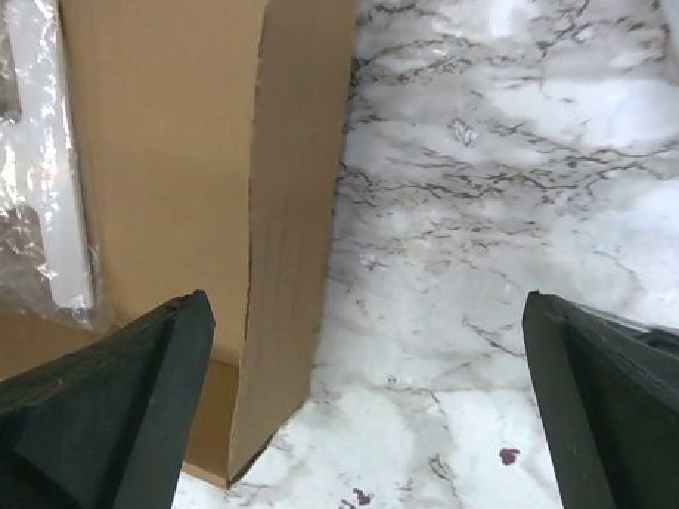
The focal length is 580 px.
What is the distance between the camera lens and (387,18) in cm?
22.2

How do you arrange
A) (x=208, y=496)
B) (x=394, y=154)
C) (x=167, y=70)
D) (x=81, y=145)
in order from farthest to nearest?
(x=208, y=496) > (x=81, y=145) > (x=167, y=70) > (x=394, y=154)

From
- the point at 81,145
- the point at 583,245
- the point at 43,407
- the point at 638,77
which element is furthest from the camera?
the point at 81,145

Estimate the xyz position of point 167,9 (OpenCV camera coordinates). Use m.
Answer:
(-0.075, -0.107, 0.254)

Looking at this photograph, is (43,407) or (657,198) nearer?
(43,407)

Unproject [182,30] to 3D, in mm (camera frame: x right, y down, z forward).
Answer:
(-68, -98, 254)

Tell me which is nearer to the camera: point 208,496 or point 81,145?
point 81,145

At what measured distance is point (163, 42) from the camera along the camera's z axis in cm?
25.9

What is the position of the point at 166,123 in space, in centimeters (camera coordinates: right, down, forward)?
(-7.9, -6.0, 27.0)

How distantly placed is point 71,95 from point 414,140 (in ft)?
0.559

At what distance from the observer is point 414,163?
23.3 cm

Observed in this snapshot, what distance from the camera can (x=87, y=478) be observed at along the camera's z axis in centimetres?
9.5

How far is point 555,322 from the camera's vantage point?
119mm

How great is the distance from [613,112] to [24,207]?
275 millimetres

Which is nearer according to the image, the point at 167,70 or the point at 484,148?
the point at 484,148

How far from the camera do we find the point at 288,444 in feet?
0.977

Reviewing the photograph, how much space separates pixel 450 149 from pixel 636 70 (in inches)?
2.86

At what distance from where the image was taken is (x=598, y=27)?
19.4 cm

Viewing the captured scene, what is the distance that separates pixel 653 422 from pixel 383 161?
0.578 feet

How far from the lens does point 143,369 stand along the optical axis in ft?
0.380

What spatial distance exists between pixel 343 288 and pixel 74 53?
168 mm

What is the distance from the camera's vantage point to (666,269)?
20.6 centimetres

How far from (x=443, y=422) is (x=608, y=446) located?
0.574ft
